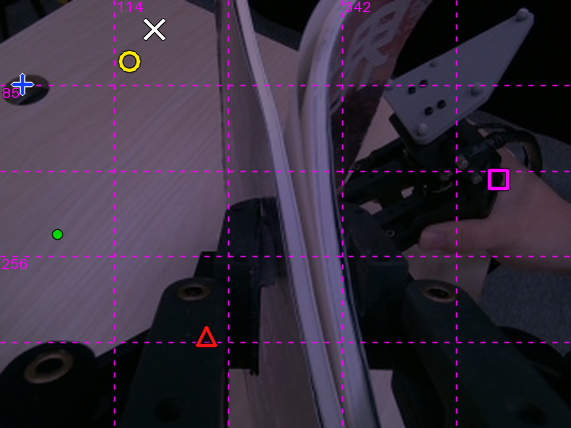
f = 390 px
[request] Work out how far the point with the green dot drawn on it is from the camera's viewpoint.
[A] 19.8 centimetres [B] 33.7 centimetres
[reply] B
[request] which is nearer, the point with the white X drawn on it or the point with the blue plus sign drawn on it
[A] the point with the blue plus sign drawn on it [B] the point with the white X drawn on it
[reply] A
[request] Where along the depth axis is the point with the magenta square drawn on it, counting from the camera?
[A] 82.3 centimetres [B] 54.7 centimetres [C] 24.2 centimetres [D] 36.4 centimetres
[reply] C
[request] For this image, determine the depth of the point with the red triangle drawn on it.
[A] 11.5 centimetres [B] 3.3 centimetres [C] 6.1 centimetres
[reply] C
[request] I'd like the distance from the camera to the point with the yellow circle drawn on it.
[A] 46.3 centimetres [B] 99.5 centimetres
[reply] A
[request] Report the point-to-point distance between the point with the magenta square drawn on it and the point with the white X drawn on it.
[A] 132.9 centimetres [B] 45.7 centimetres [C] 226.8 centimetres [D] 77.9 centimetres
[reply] B
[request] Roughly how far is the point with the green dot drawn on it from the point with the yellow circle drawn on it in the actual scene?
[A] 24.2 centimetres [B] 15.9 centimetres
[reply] A
